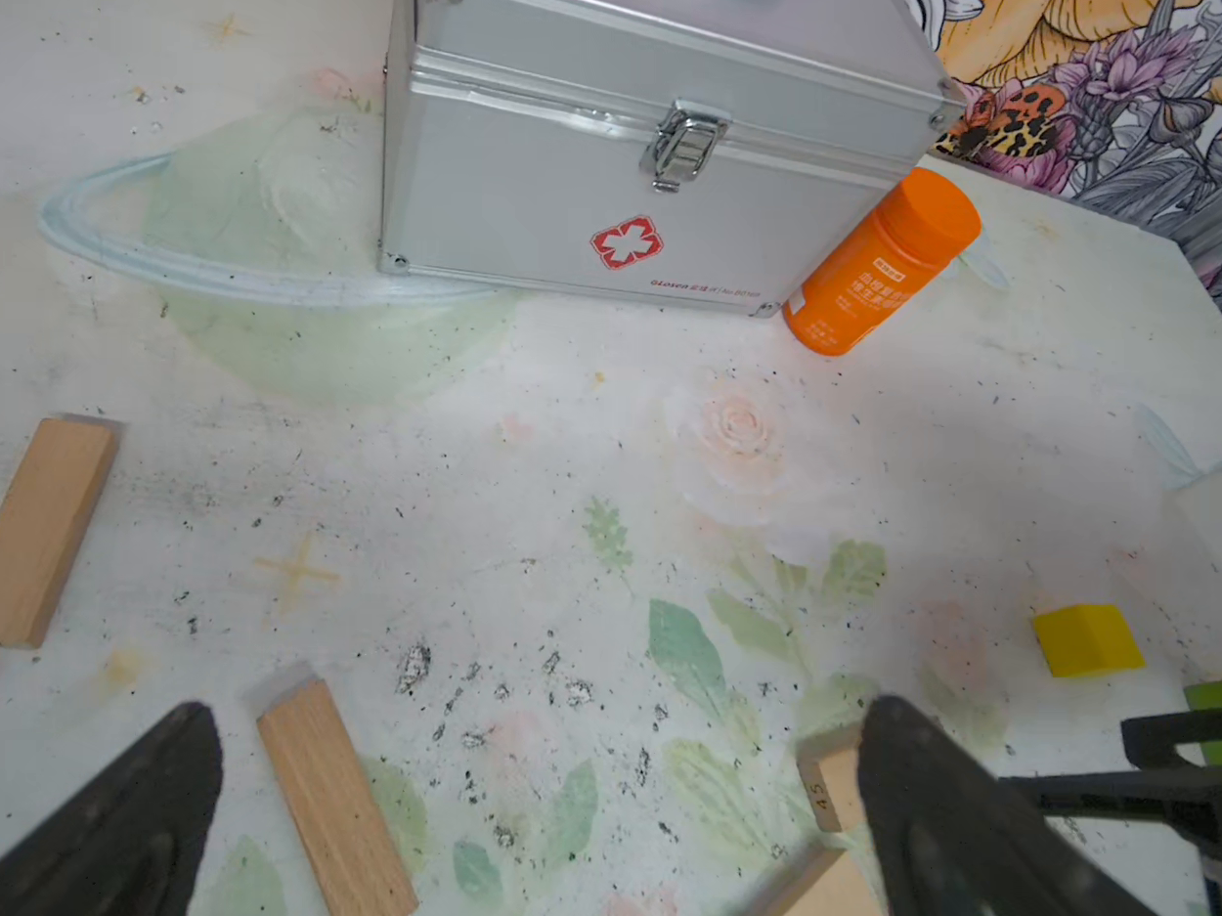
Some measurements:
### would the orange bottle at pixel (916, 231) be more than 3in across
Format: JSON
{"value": false}

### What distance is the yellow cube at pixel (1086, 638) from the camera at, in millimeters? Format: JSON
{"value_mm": 344}

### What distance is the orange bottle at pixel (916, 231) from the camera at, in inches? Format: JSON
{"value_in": 13.8}

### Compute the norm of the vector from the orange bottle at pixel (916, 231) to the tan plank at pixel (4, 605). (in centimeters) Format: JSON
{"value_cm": 42.6}

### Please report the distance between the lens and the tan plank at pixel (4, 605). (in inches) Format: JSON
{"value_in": 8.7}

